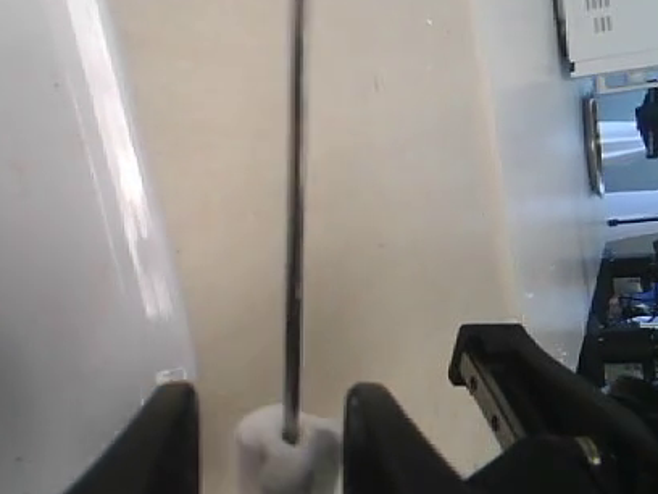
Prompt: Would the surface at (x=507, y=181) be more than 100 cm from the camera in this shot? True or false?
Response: False.

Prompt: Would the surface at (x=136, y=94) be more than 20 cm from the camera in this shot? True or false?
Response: True.

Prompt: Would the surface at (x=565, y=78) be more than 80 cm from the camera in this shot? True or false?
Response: True.

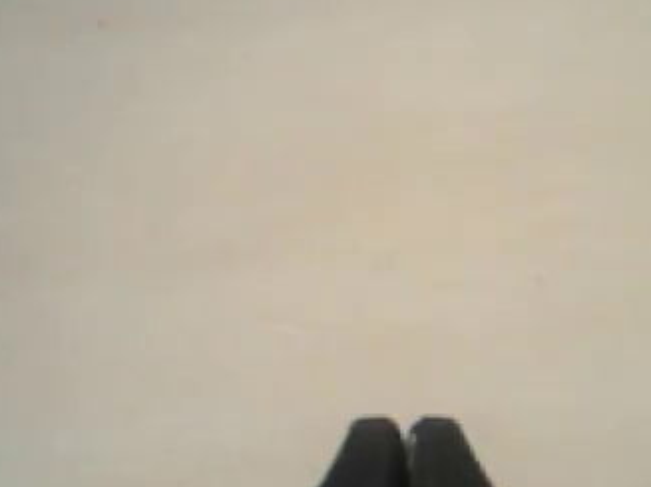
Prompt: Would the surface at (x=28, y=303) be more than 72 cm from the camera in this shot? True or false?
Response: False.

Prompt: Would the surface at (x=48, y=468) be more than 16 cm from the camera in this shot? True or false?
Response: True.

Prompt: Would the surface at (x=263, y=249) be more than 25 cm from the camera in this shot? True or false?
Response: True.

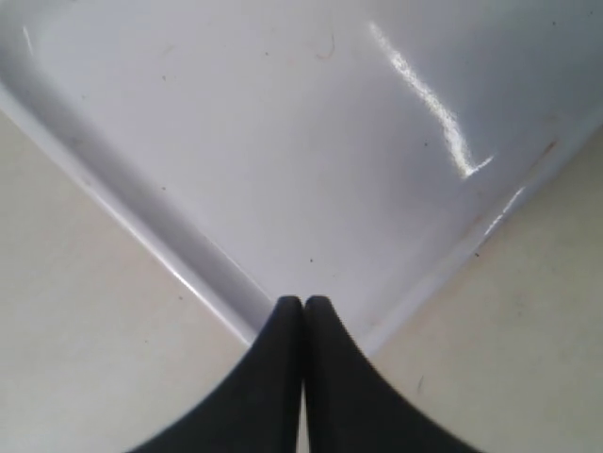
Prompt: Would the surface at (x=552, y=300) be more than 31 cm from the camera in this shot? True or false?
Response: False.

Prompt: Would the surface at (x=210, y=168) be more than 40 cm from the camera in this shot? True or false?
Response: False.

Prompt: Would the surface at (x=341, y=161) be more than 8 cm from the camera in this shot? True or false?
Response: True.

